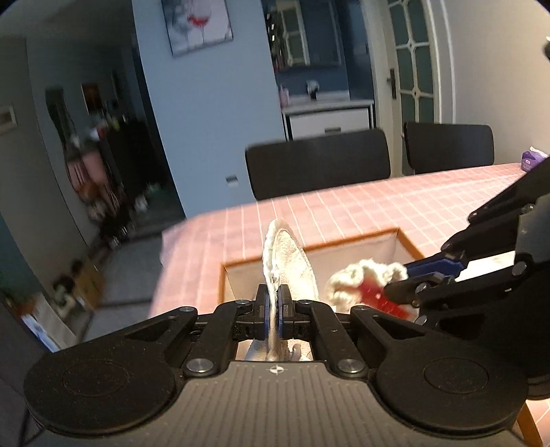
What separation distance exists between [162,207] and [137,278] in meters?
1.142

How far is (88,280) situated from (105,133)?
159.9 centimetres

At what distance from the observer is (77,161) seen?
76.93 inches

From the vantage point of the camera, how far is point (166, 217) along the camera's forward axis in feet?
7.785

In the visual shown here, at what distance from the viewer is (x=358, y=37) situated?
5.254 feet

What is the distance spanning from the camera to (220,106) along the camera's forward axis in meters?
1.625

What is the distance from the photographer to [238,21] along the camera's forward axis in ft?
4.292

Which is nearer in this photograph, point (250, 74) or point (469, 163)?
point (469, 163)

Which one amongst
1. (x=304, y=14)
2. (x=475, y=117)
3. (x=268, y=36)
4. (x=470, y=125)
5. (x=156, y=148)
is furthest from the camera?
(x=156, y=148)

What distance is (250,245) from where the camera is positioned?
1.648 feet

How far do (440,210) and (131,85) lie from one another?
4094 millimetres

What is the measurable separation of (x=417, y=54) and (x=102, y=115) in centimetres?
328.8

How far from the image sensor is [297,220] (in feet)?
1.797

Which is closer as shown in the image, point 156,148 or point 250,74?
point 250,74

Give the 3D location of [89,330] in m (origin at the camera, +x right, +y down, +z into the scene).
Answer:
(-1.198, 0.642, 1.223)

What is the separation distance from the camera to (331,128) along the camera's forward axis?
6.118ft

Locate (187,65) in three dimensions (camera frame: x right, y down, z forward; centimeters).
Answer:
(-61.7, -113.0, 142.4)

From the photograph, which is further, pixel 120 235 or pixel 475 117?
pixel 120 235

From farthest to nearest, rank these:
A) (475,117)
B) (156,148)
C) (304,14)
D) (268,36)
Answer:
(156,148), (304,14), (268,36), (475,117)

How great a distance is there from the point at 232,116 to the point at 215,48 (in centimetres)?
52.0

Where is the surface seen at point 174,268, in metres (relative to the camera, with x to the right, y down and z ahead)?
(-0.200, 0.074, 0.466)

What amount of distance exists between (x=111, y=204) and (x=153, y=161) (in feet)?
3.493

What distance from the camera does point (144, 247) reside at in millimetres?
1965
